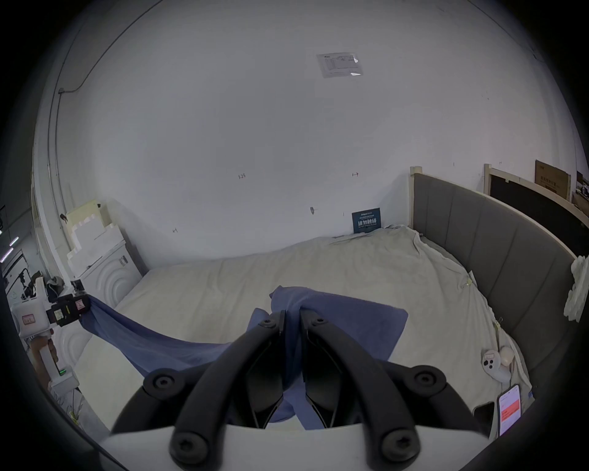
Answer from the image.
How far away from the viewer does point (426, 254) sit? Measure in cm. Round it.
60 cm
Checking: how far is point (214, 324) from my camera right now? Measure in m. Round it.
0.58 m
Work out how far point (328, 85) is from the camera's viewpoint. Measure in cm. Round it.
67 cm
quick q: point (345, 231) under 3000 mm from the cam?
yes
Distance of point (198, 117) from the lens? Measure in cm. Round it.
76 cm
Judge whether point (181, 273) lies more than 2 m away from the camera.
no
